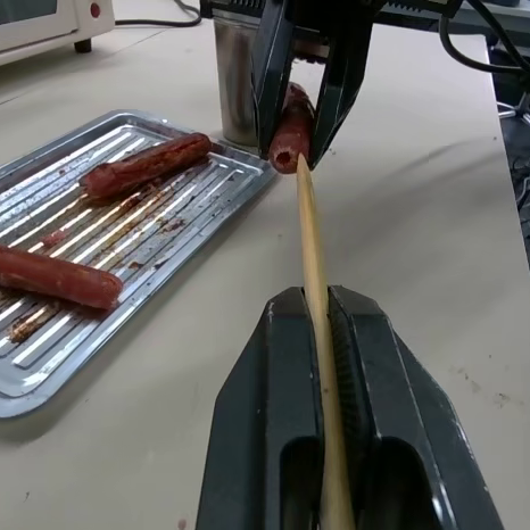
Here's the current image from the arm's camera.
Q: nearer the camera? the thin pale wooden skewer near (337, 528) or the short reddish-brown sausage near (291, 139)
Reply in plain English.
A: Out of the thin pale wooden skewer near (337, 528) and the short reddish-brown sausage near (291, 139), closest to the camera is the thin pale wooden skewer.
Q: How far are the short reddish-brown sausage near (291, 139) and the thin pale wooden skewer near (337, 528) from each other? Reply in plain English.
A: The Euclidean distance from the short reddish-brown sausage near (291, 139) to the thin pale wooden skewer near (337, 528) measures 13 cm.
